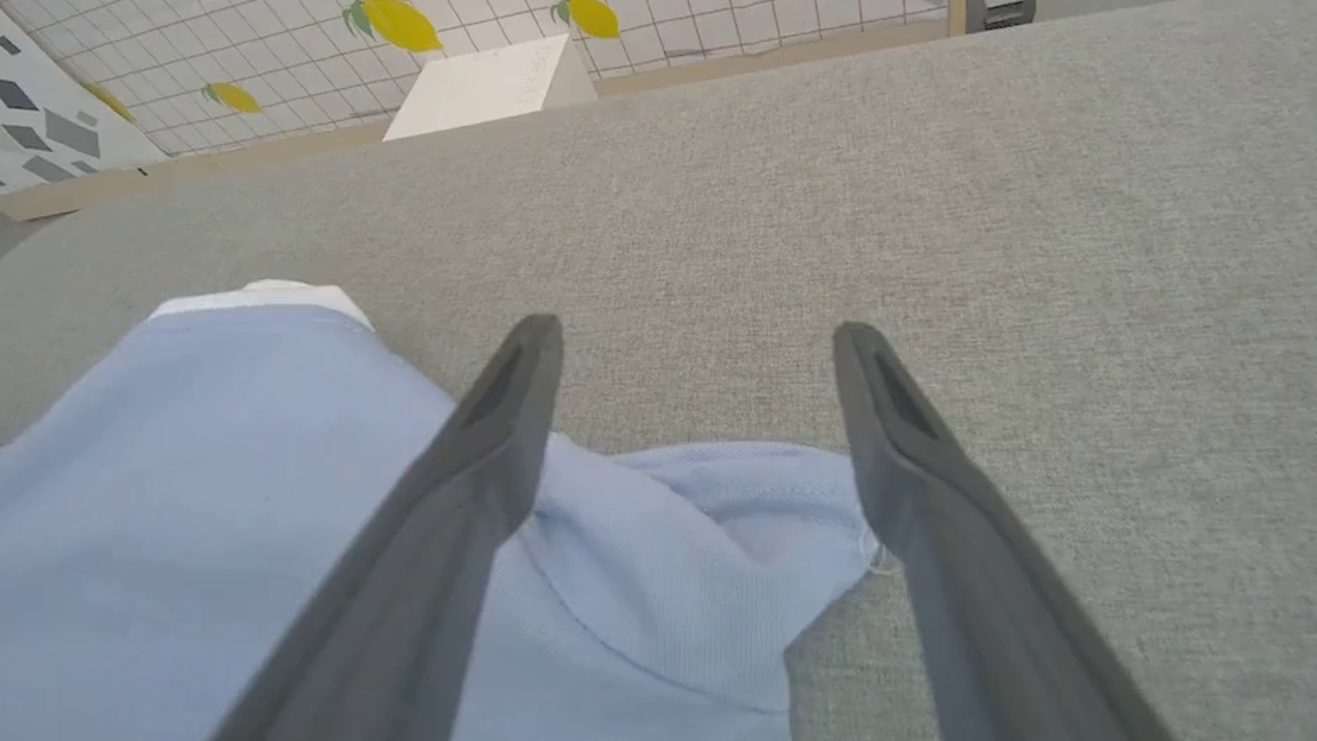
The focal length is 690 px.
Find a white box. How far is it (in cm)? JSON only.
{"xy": [519, 78], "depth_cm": 78.0}
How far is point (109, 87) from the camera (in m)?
0.972
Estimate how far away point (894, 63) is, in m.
0.303
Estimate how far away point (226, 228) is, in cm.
37.3
